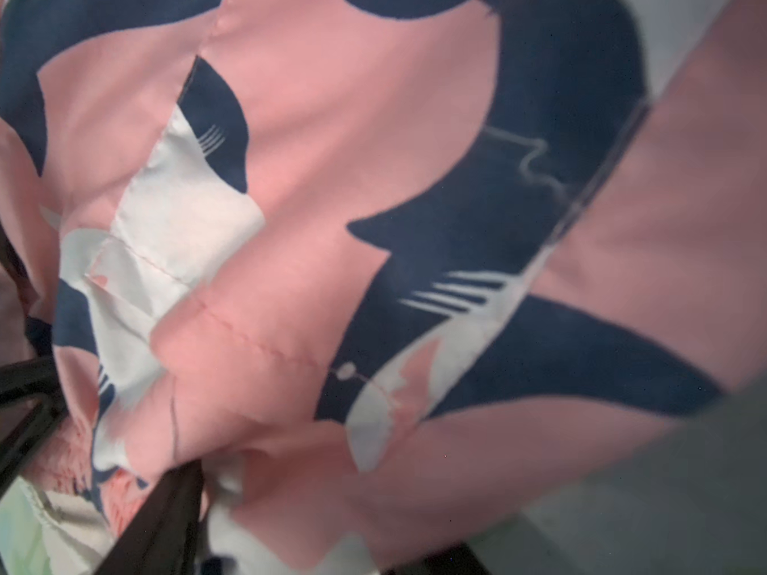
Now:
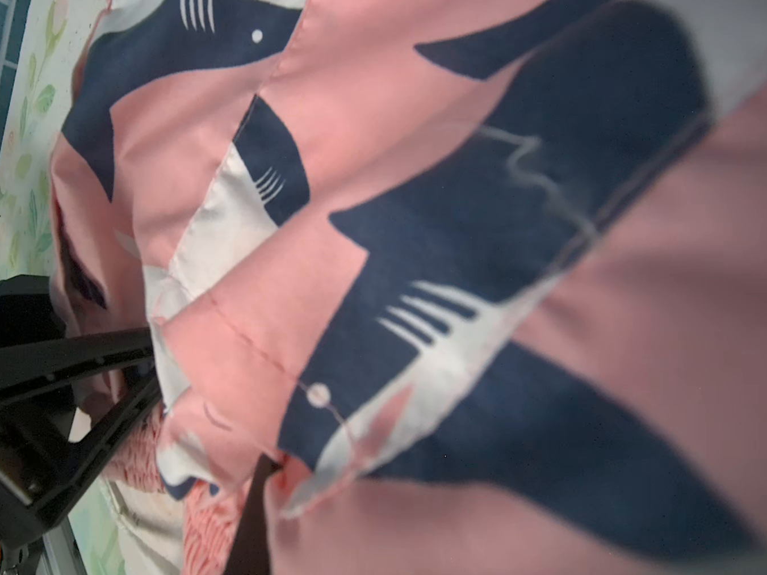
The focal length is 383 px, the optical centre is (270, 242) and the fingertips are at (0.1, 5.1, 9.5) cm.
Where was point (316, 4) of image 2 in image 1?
out of view
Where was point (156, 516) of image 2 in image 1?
[82, 507]
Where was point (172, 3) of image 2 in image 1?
out of view
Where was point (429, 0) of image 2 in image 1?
out of view
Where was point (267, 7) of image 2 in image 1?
out of view
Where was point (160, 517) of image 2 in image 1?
[86, 508]
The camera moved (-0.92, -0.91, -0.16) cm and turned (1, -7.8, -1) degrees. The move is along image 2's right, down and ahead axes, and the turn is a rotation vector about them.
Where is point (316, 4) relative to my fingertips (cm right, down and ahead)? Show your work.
Match in image 1: out of view, so can't triangulate
Estimated depth ≈ 10.6 cm
Right of the camera ≈ 1.3 cm
Down from the camera ≈ -6.2 cm
Offset = (right, down, depth) - fingertips = (1.3, -6.2, 10.6) - (0.1, 5.1, 9.5) = (1.2, -11.3, 1.1) cm
If I closed now, would that point be between the fingertips? no
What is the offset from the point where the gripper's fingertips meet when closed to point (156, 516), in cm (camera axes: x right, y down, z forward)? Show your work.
Match in image 1: (82, 507)
Lens distortion: small
Corrected for the turn = (82, 507) rotated by (-1, 7.8, 1) degrees = (137, 499)
Shift in x = 137 - 156 = -19 px
Pixels from centre = 137 - 270 = -133 px
Depth = (focal length · move right - pixels from centre · move ahead) / shift = (383 · (-0.92) - (-133) · (-0.16)) / (-19) = (-352.36 - 21.28) / (-19) = -373.64 / (-19) = 19.7 cm
Right of the camera ≈ -5.8 cm
Down from the camera ≈ 13.2 cm
Offset = (right, down, depth) - fingertips = (-5.8, 13.2, 19.7) - (0.1, 5.1, 9.5) = (-5.9, 8.1, 10.2) cm
If I closed now, would that point be between the fingertips? no
